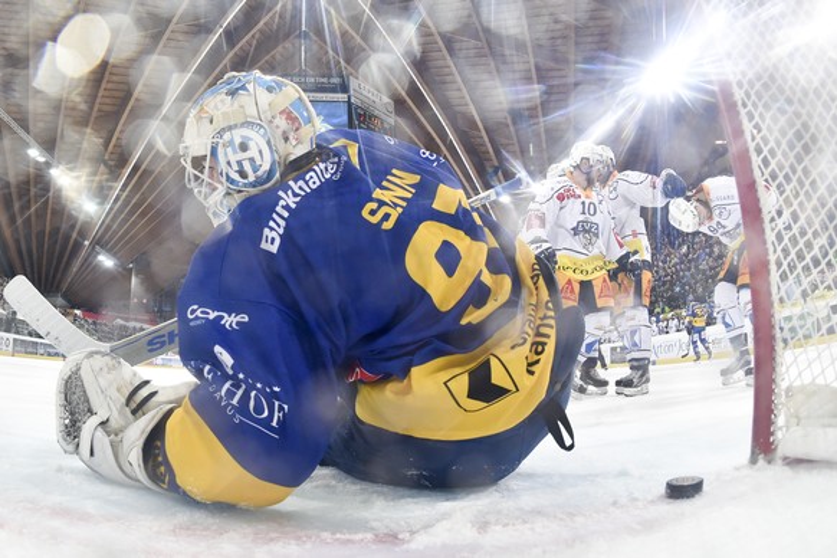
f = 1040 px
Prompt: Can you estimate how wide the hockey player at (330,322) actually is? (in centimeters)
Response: 83.0 cm

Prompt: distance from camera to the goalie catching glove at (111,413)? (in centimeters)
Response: 237.9 cm

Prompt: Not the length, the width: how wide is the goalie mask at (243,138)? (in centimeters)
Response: 24.2 cm

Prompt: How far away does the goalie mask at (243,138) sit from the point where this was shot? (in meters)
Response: 2.210 m

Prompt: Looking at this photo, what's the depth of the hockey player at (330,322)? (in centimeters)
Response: 211.8 cm

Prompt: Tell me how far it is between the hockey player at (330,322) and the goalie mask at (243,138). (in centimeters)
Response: 44.3 cm

